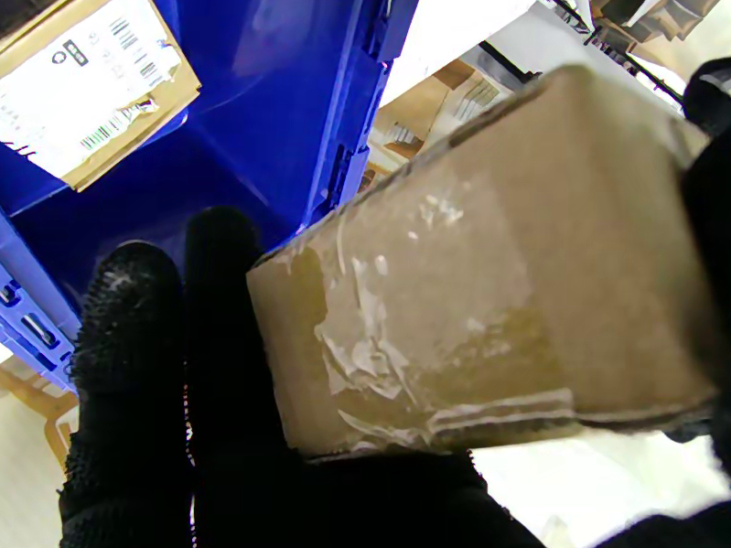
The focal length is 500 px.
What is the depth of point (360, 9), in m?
0.226
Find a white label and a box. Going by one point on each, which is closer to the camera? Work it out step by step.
White label: pixel (55, 110), depth ≈ 25.9 cm
Box: pixel (486, 311), depth ≈ 7.1 cm
Comparison: 7.1 < 25.9
Closer: box
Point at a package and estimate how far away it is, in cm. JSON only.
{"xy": [50, 59], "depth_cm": 23.7}
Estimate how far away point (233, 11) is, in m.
0.282
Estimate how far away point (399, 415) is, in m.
0.086
